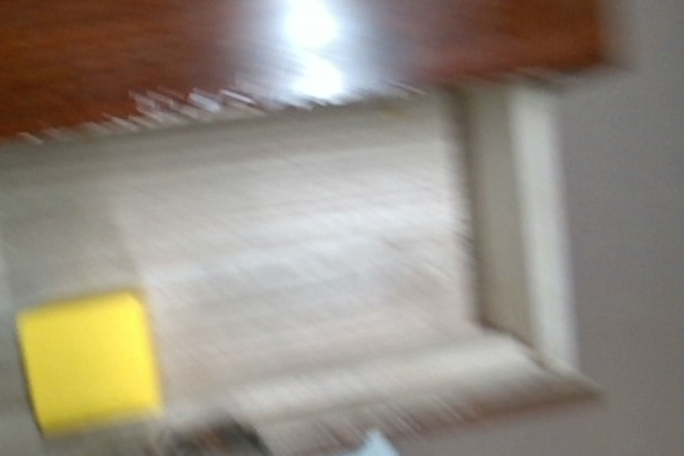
gripper opening for the yellow block: 53 millimetres
range to the yellow block: 262 millimetres
